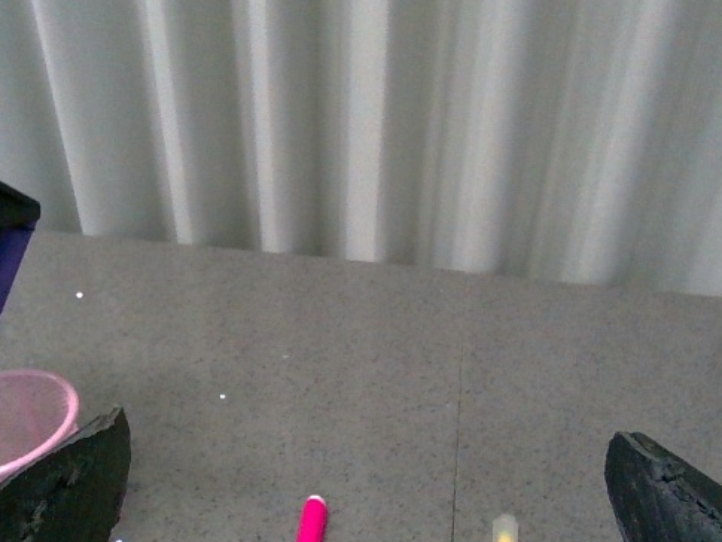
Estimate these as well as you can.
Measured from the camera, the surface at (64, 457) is 0.079 metres away.
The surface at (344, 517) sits 0.372 metres from the camera.
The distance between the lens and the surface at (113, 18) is 0.654 metres.
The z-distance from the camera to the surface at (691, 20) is 0.566 metres.
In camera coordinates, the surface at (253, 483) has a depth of 0.395 metres.
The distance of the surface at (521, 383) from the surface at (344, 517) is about 0.207 metres.
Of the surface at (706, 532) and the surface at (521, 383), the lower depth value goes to the surface at (706, 532).
